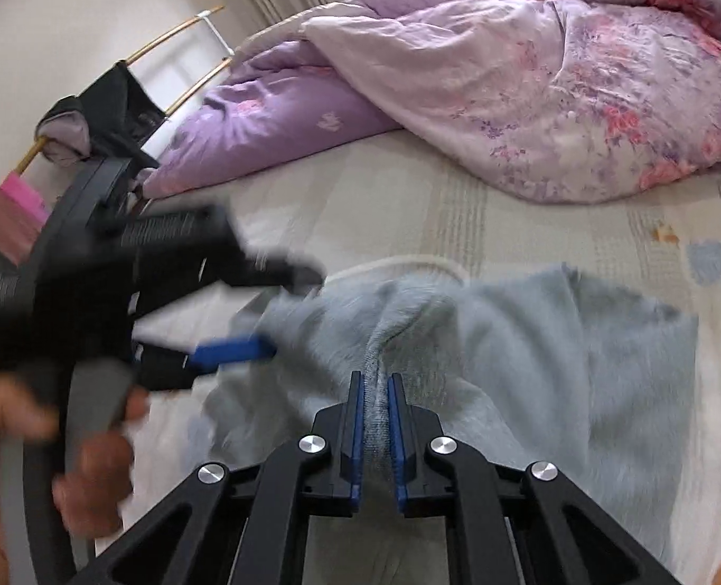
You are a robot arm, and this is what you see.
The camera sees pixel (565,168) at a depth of 282 millimetres.
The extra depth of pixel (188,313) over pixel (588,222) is 150 millimetres.
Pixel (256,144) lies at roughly 545 millimetres from the camera.
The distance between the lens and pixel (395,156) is 451 millimetres.
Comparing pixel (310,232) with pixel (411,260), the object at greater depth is pixel (310,232).
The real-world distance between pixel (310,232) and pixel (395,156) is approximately 172 millimetres.
